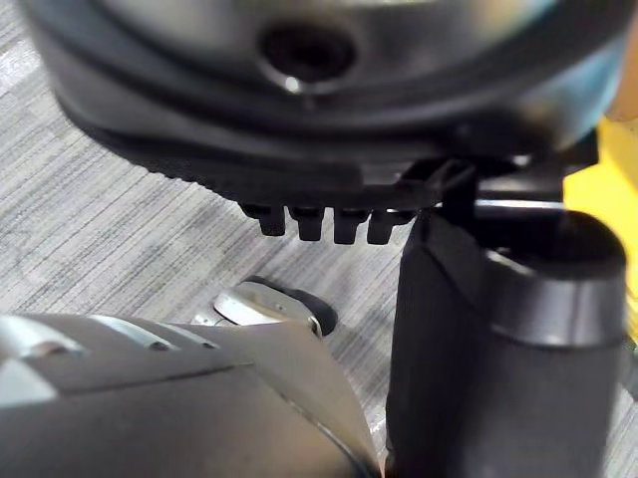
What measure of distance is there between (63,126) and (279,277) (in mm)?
484

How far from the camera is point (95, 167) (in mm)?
546

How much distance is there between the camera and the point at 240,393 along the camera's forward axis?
0.289ft

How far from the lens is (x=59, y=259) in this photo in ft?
1.758

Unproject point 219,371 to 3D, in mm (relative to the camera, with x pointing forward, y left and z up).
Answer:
(93, 35, -36)

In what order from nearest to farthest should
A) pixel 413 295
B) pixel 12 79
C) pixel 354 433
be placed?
pixel 413 295, pixel 354 433, pixel 12 79

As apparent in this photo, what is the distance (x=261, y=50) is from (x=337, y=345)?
23.53 inches

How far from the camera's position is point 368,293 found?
0.612 meters

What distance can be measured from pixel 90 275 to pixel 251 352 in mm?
588

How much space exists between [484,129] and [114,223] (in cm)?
66.0

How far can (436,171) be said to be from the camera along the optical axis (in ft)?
0.202

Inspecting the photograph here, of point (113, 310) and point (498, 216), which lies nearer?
point (498, 216)

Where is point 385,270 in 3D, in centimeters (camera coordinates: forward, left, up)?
(61.7, -10.9, -3.1)

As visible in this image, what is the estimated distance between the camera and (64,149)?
1.772 feet

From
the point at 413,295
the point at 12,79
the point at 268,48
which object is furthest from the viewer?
the point at 12,79

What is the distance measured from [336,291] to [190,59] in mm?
568

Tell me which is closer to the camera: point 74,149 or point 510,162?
point 510,162

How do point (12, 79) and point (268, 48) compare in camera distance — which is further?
point (12, 79)

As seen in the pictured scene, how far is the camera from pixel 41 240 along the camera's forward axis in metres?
0.532

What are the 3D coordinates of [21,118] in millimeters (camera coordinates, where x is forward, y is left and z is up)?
(530, 571, 253)

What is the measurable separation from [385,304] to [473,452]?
0.579m

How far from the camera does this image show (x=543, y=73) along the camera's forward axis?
4.2 cm

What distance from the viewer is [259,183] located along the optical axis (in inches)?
2.69
